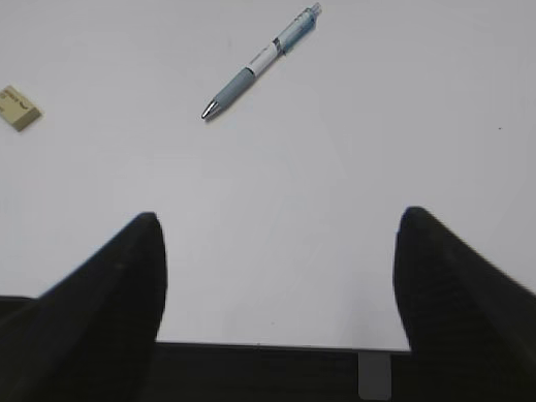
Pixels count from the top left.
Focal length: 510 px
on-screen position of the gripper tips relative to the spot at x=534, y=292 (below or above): Above.
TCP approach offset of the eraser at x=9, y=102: 26 cm.
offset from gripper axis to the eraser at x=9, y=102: 20 cm to the left, then 6 cm down.
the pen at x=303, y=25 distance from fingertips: 32 cm.
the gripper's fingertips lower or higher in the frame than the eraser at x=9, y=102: Lower.
